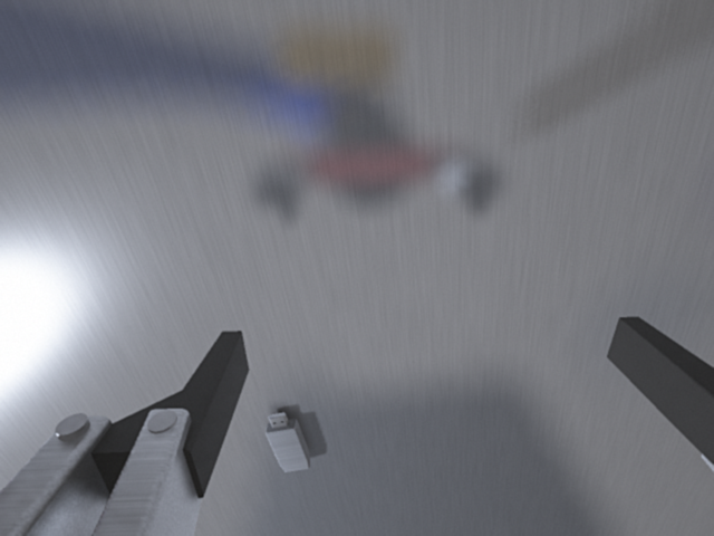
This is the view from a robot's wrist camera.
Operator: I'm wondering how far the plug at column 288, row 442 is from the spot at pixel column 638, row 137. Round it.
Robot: ~19 cm
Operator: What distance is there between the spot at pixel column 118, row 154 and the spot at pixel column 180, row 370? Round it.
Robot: ~9 cm
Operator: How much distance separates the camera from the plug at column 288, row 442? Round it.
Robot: ~18 cm
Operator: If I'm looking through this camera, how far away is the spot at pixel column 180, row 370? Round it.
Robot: ~16 cm
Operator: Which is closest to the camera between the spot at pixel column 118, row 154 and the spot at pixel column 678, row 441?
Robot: The spot at pixel column 118, row 154
